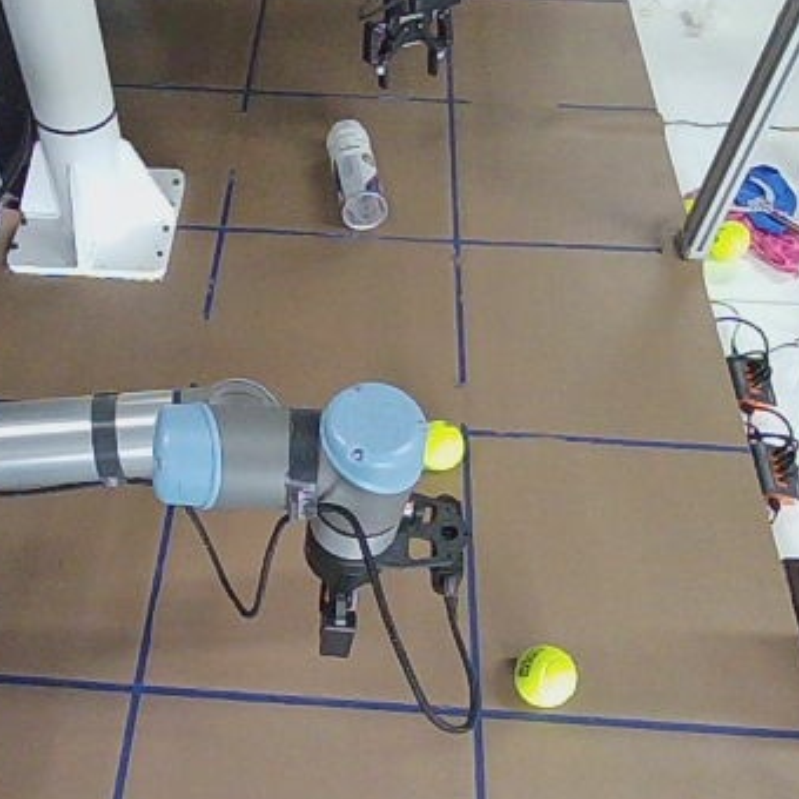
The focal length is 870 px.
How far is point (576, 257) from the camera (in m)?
1.442
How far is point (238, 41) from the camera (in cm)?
180.8
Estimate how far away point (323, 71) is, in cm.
175.1
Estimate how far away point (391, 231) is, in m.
1.480
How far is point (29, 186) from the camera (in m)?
1.442
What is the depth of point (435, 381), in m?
1.286
